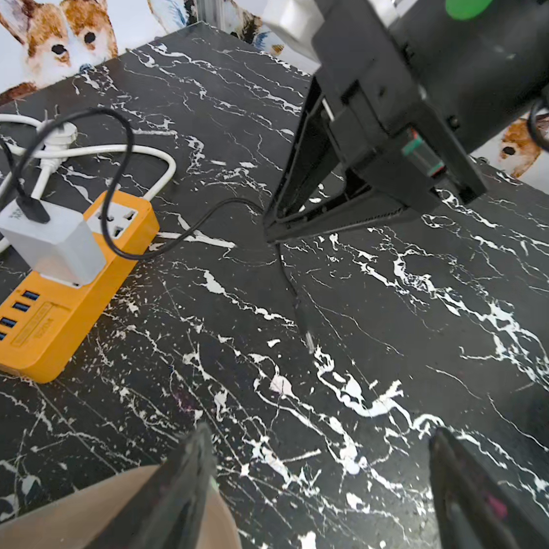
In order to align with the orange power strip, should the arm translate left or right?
Left
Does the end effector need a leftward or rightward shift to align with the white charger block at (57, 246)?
Left
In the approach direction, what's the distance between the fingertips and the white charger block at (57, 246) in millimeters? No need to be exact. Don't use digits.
One hundred thirty-seven millimetres
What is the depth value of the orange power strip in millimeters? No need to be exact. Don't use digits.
Two hundred thirty-two millimetres
